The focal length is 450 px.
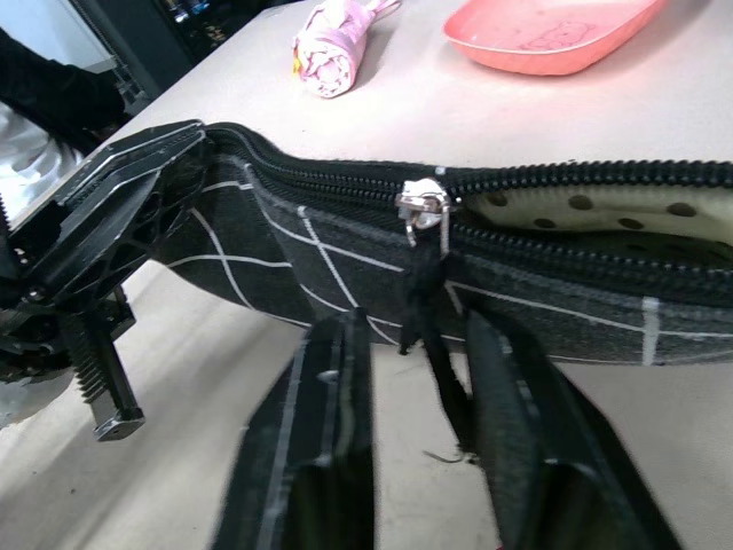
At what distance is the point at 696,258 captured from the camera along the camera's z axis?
0.080 metres

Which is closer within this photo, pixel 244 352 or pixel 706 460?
pixel 706 460

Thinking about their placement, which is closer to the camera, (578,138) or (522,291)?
(522,291)

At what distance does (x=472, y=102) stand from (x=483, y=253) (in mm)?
249

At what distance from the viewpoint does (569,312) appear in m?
0.086

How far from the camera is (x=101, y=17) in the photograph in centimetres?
104.1

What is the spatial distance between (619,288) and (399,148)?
9.49 inches

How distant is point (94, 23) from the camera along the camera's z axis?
1.049 m

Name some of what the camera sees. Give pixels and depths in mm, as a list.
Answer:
- zipper slider (423,206): 88 mm

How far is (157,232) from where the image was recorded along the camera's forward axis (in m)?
0.147

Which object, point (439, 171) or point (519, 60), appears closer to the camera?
point (439, 171)

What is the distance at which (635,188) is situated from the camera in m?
0.075

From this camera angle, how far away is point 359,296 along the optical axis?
0.396 ft

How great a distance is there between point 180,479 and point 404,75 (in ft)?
1.066

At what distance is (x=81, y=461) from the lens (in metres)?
0.230

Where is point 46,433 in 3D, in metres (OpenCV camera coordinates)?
(-0.179, 0.090, 0.254)

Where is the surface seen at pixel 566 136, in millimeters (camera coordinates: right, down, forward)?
(114, -77, 248)

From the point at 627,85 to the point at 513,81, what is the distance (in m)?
0.071
